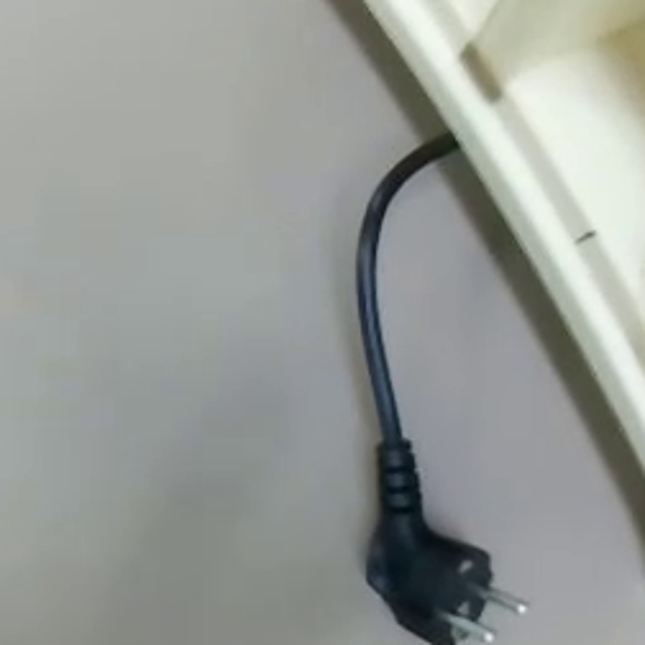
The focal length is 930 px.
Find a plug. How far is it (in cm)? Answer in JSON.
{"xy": [433, 577], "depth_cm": 29.1}
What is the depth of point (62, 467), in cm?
32.2
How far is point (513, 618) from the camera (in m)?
0.321
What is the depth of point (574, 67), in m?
0.260
